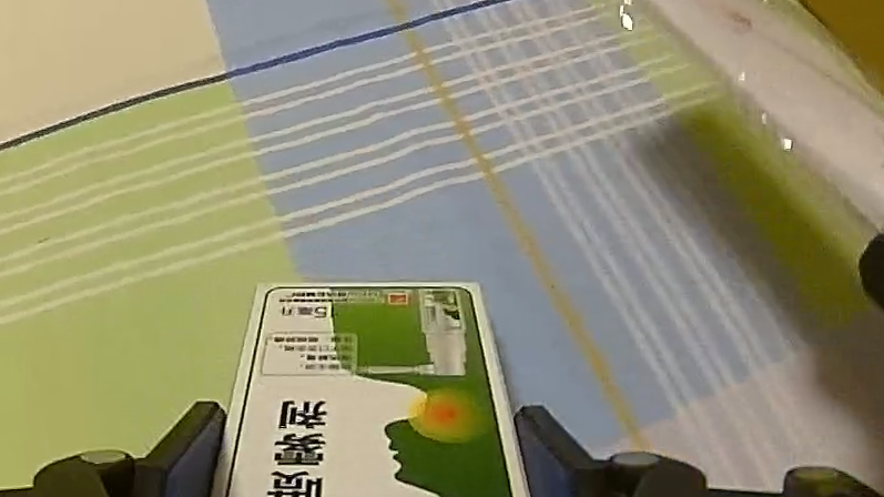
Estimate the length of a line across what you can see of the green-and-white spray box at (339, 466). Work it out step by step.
Real span ≈ 5.1 cm
Edge pixels: (223, 466), (520, 466)
Span in pixels = 520 - 223 = 297 px
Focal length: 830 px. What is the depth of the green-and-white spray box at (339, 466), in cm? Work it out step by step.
Depth = focal length × real span / span in pixels = 830 × 5.1 / 297 = 14.3 cm
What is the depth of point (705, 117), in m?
0.284
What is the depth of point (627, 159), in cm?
27.4
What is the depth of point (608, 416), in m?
0.223
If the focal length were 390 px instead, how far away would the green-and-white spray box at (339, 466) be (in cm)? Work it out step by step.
Depth = focal length × real span / span in pixels = 390 × 5.1 / 297 = 6.7 cm
